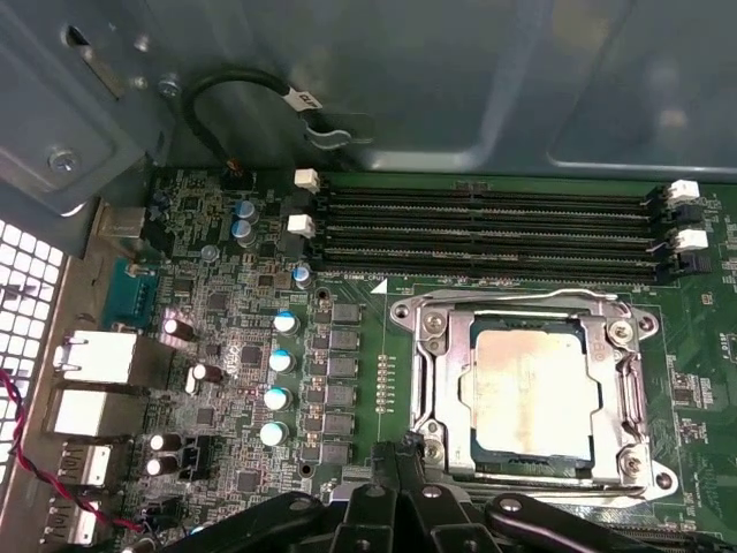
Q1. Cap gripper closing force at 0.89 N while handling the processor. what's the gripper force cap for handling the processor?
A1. The gripper closing force is capped at 0.89 N.

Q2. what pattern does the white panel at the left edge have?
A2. a grid of square holes

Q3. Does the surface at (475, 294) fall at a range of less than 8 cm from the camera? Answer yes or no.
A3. No.

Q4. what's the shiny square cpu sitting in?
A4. a metal socket frame

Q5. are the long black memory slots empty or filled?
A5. empty

